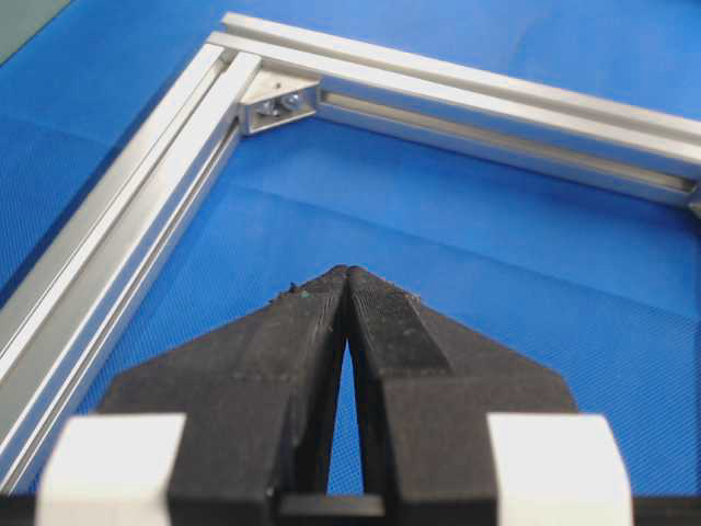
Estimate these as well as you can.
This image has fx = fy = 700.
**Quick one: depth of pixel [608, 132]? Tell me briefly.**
Pixel [608, 132] lies at roughly 0.296 m from the camera.

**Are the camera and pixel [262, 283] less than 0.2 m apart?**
no

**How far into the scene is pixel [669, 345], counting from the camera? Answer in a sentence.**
The distance between the camera and pixel [669, 345] comes out to 0.262 m.

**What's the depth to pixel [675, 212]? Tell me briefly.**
From the lens, pixel [675, 212] is about 0.306 m away.

